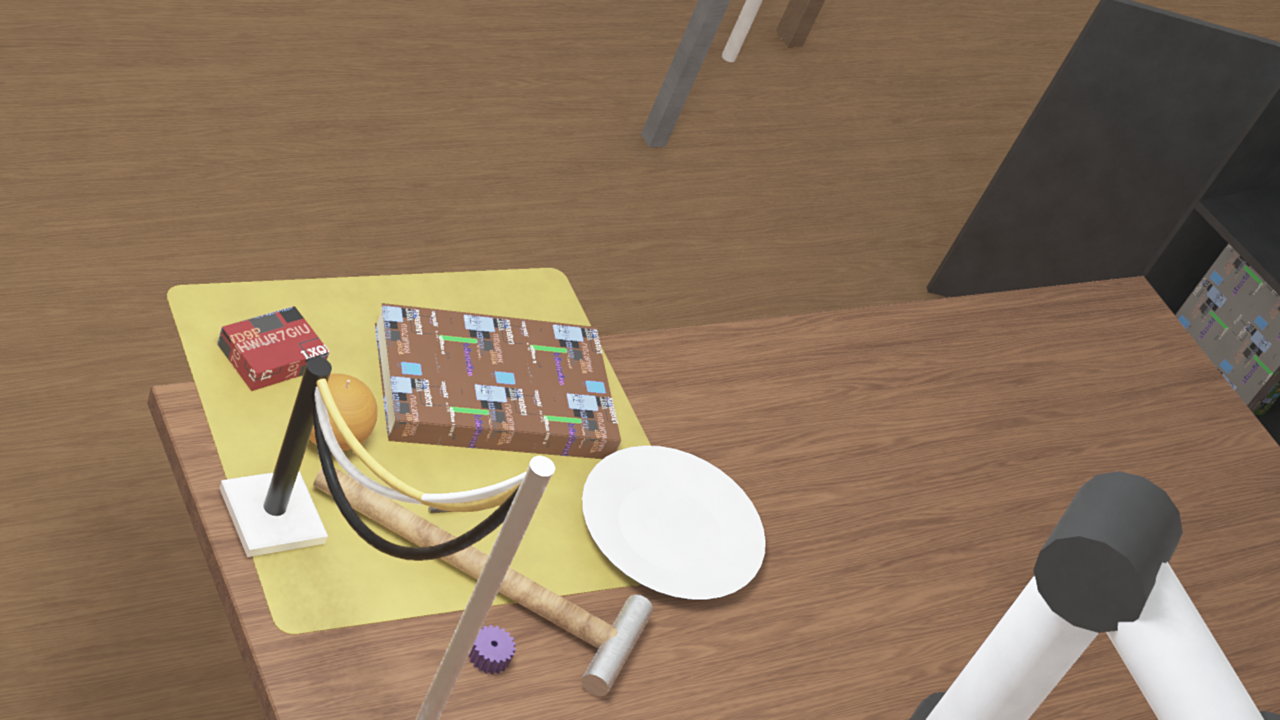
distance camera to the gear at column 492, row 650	1.68 m
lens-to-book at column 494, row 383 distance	1.89 m
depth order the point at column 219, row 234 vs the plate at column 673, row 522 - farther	the point at column 219, row 234
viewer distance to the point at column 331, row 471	1.59 m
